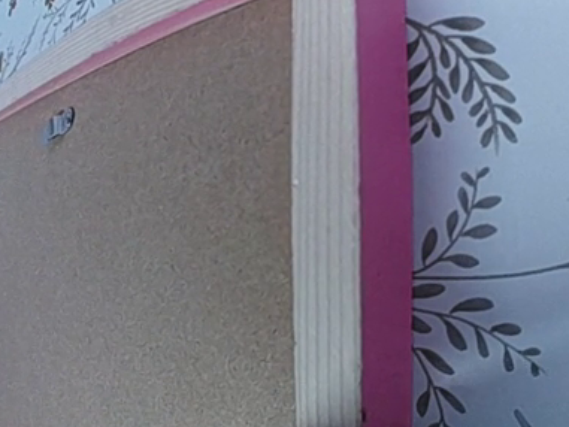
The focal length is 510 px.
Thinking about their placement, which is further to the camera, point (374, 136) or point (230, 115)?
point (230, 115)

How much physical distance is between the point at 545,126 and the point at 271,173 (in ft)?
0.19

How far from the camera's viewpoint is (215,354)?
0.12 m

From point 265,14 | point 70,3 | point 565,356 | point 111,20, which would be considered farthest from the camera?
point 70,3

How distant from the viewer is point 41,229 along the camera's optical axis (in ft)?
0.62

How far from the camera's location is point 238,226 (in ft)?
0.38

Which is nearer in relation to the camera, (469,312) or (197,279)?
(469,312)

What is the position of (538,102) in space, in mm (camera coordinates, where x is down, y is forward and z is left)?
(-20, 81, -45)

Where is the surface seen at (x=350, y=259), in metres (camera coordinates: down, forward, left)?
(0.008, 0.085, -0.011)

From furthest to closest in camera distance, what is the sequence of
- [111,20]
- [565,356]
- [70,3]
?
[70,3] → [111,20] → [565,356]

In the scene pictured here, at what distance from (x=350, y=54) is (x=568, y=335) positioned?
0.06m

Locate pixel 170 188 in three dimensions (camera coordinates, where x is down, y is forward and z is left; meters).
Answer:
(-0.006, 0.131, 0.030)

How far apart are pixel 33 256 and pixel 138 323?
0.268 ft

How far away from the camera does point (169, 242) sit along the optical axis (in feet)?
0.43

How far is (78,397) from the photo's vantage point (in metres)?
0.17

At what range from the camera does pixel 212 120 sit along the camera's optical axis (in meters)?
0.12

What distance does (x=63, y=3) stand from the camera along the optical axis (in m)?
0.21

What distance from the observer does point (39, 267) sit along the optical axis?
18.8cm

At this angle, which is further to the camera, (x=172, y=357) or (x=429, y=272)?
(x=172, y=357)

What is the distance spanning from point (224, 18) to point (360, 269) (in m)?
0.07

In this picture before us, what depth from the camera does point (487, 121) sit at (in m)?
0.09

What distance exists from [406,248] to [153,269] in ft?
0.24

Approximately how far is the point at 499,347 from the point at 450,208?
0.03 meters
